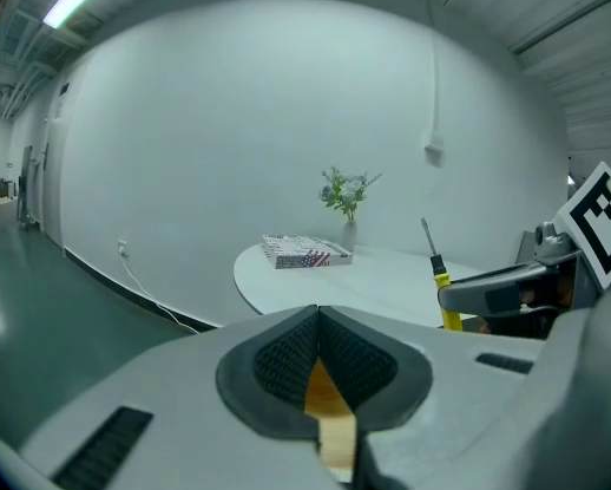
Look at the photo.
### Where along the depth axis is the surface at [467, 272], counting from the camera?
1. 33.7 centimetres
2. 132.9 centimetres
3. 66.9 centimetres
3

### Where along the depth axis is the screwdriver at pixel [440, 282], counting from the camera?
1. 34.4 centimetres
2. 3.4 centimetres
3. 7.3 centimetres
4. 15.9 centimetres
4

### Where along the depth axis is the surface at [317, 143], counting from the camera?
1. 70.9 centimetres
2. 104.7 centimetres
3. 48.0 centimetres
1

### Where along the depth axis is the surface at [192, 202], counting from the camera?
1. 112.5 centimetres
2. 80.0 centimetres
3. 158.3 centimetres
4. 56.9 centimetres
2

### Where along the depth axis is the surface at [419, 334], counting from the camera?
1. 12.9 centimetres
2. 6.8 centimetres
2

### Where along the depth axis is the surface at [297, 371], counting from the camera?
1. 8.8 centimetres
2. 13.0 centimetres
1

